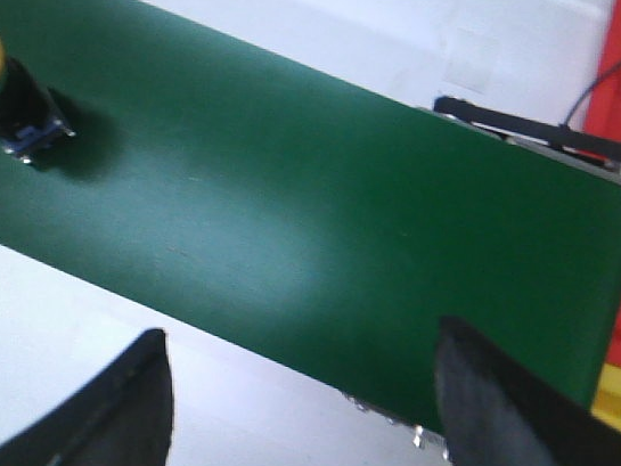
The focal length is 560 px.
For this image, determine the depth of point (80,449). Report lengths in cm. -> 7.3 cm
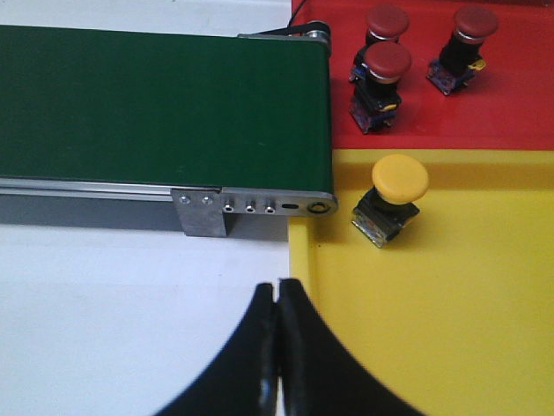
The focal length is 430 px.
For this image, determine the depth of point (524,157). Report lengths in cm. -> 36.0 cm
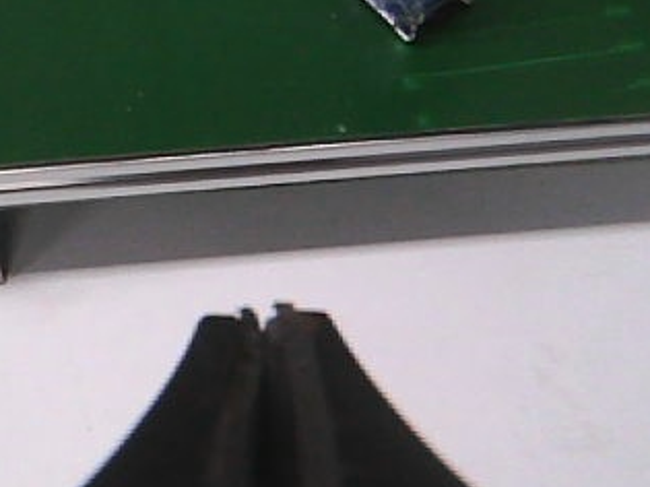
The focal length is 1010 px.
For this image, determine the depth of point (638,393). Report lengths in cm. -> 35.1 cm
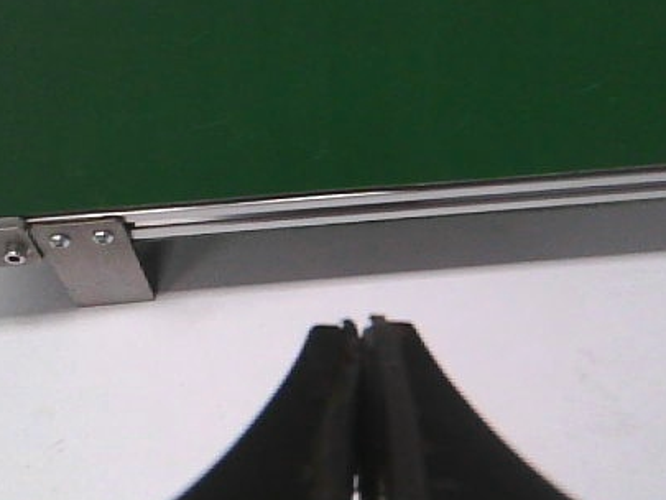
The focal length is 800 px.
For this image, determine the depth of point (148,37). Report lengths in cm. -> 34.3 cm
